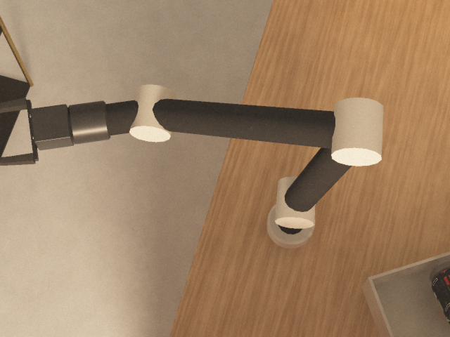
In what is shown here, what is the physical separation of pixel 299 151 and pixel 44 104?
1.012m

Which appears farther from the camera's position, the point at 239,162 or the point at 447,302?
the point at 239,162

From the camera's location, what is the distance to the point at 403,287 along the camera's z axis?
4.961 ft

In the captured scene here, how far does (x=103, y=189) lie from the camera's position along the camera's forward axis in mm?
2292

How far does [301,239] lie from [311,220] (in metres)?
0.124

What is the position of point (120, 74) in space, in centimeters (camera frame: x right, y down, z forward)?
(-29.1, -26.4, 240.7)

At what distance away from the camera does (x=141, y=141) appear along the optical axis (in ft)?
7.673

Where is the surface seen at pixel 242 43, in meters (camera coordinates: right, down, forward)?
(0.049, -0.355, 2.440)

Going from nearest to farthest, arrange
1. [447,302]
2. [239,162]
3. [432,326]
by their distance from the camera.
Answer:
[447,302] → [432,326] → [239,162]

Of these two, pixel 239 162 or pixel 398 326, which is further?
pixel 239 162

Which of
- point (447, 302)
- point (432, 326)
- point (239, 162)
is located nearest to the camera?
point (447, 302)

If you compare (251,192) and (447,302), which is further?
(251,192)

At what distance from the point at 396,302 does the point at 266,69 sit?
1.654ft

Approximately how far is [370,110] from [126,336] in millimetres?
1253

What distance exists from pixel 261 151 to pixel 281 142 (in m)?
0.423

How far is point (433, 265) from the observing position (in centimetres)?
150.7

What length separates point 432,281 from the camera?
4.693 ft

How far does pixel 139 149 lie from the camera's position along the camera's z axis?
7.645 feet

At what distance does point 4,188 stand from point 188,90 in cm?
56.5

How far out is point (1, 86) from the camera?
2386 mm

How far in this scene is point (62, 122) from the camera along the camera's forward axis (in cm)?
129.7

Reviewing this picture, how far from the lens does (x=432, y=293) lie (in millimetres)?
1508

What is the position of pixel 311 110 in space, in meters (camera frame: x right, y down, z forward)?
(0.115, -0.077, 1.152)
